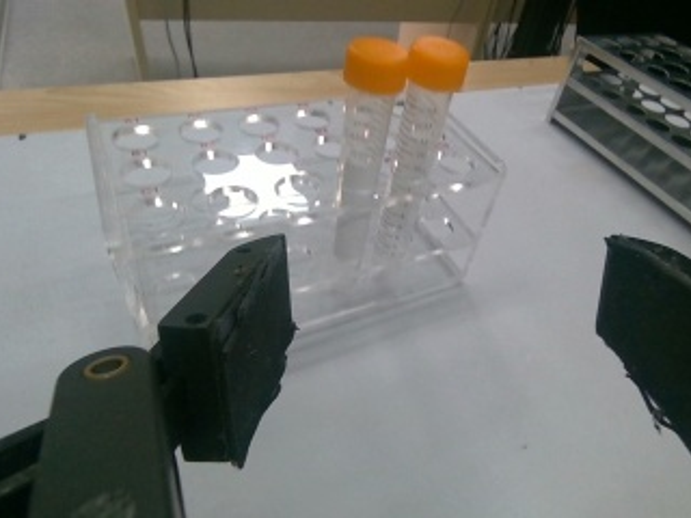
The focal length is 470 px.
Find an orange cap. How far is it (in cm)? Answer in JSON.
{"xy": [376, 57], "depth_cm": 14.6}
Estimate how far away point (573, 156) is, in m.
0.37
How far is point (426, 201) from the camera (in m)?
0.20
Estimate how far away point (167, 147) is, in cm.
17.9
